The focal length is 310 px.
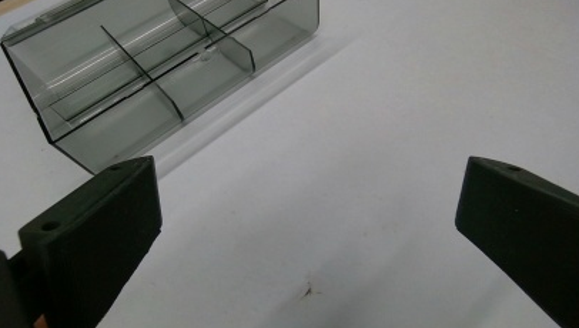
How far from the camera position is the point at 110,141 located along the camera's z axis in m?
0.203

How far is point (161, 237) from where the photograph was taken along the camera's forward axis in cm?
16.5

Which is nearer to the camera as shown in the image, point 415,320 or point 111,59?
point 415,320

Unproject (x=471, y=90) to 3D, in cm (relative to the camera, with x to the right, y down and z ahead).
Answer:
(11.4, -4.6, 19.4)

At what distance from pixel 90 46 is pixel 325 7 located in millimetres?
192

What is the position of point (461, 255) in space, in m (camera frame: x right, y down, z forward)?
(0.079, 0.043, 0.143)

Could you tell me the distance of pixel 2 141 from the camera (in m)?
0.218

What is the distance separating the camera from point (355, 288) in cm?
14.1

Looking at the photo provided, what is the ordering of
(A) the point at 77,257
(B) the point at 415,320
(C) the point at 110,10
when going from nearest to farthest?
(A) the point at 77,257
(B) the point at 415,320
(C) the point at 110,10

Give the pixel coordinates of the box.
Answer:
(154, 72)

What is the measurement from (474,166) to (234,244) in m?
0.115

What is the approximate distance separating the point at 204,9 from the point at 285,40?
9.2 cm

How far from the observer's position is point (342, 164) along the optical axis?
17.6 centimetres

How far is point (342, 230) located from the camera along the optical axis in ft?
0.513

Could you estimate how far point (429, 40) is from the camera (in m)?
0.222

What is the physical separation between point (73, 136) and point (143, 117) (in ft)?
0.193

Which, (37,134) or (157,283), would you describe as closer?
(157,283)

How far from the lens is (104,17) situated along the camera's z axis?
237 mm
